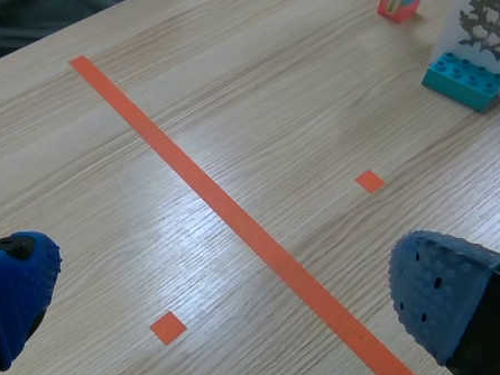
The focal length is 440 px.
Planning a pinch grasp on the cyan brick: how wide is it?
about 40 millimeters
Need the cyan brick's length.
about 67 millimeters
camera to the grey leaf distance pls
about 387 millimeters
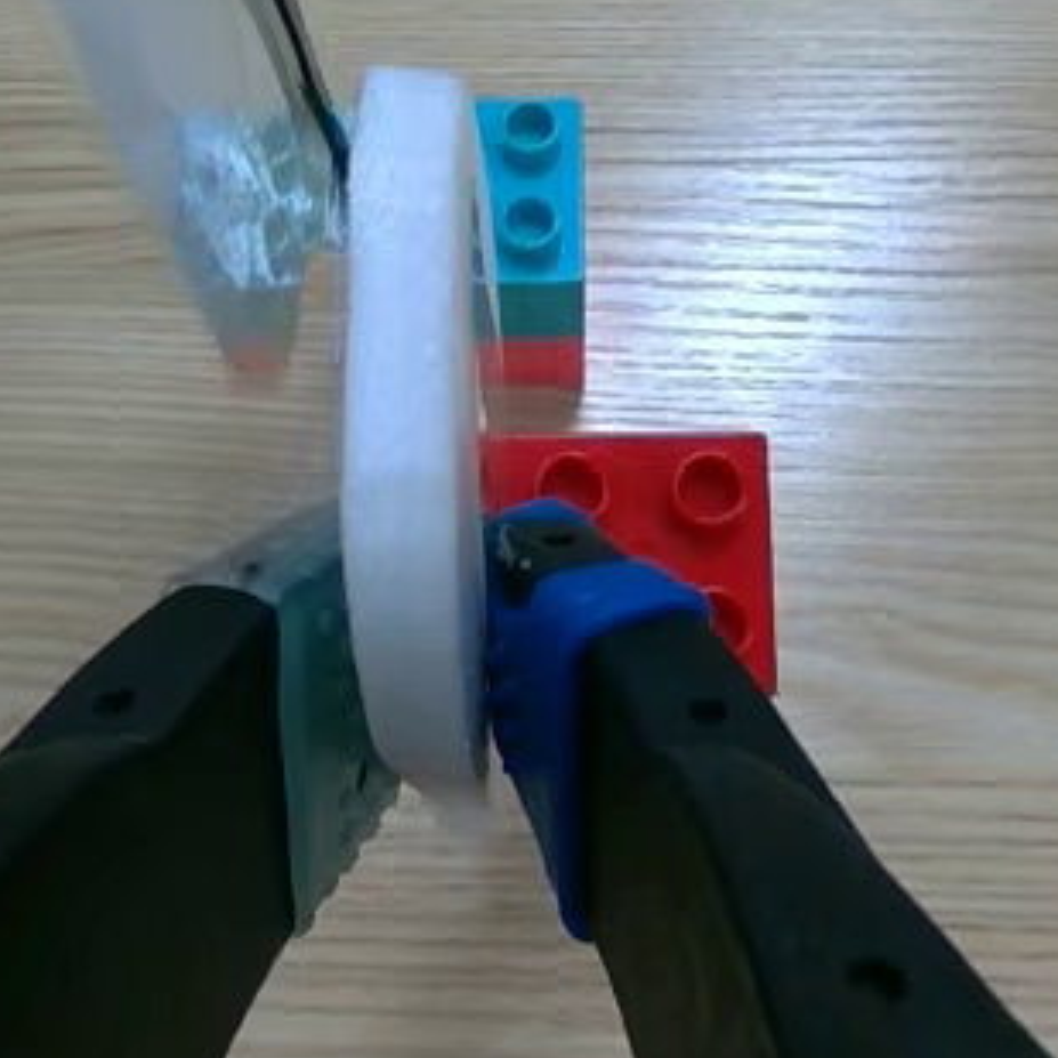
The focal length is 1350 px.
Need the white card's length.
about 55 millimeters
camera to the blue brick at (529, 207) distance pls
about 203 millimeters
